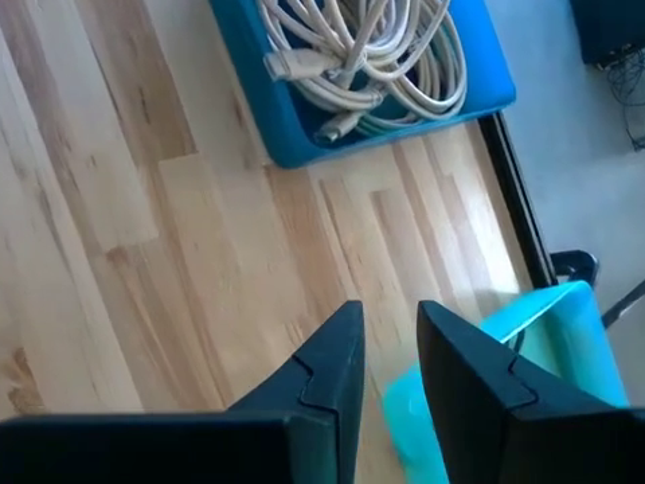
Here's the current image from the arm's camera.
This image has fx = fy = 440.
Which is farther from the spot the photo was taken from, the spot at (544,164) or the spot at (636,109)?
Answer: the spot at (636,109)
Which is farther from the spot the photo was taken from, the spot at (317,139) or the spot at (94,70)?
Answer: the spot at (317,139)
Which is farther from the spot the photo was taken from, the spot at (616,221) or the spot at (113,272)?
Answer: the spot at (616,221)
Quick one: depth of the spot at (195,387)?
Answer: roughly 0.292m
